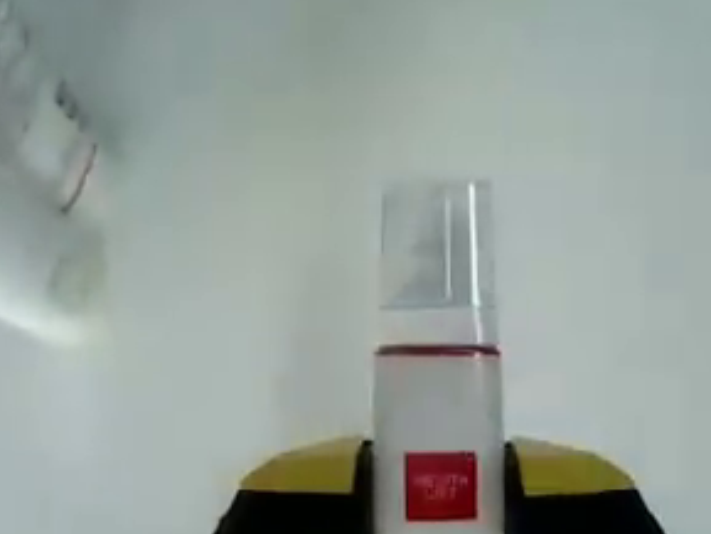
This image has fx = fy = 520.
depth at the spot at pixel (480,156): 244mm
the spot at pixel (67,456) depth from viewpoint: 194mm
farther from viewpoint the spot at pixel (52,57) vs the spot at pixel (348,338): the spot at pixel (52,57)
the spot at pixel (554,409) z distance from camera: 209mm
real distance the spot at pixel (67,456) to the spot at pixel (348,338): 138mm
the spot at pixel (512,267) behind the spot at pixel (15,203) (depth): 85mm
3D dist the spot at pixel (554,409) to the spot at pixel (15,203): 221mm
